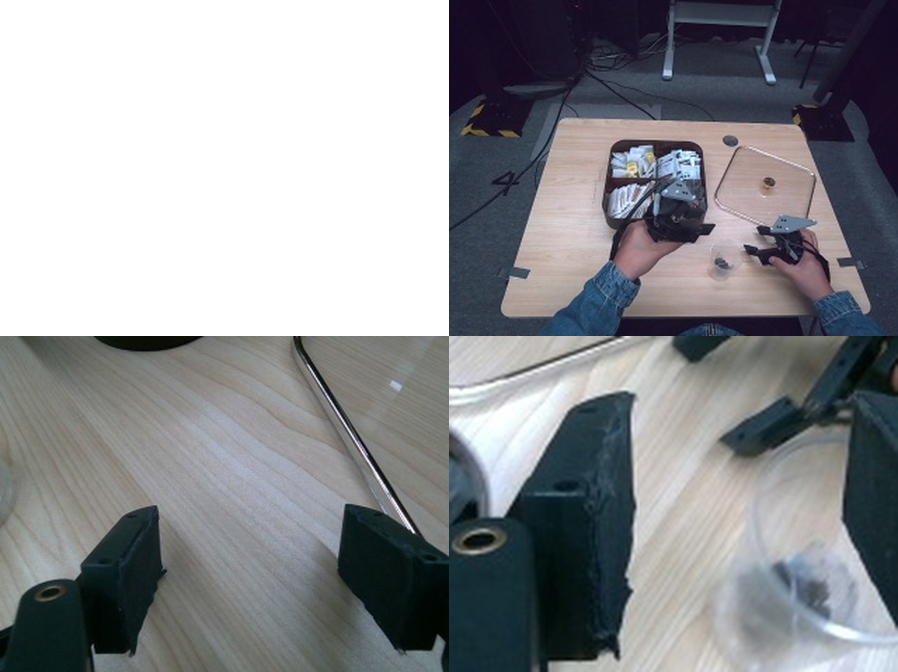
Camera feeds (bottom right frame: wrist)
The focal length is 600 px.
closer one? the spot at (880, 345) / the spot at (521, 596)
the spot at (521, 596)

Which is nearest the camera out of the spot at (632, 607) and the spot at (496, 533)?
the spot at (496, 533)

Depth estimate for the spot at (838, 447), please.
about 7.8 in

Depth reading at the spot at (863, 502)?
about 4.1 in

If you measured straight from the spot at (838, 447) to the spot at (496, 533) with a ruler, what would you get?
about 5.7 in

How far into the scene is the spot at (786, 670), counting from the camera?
about 9.2 in

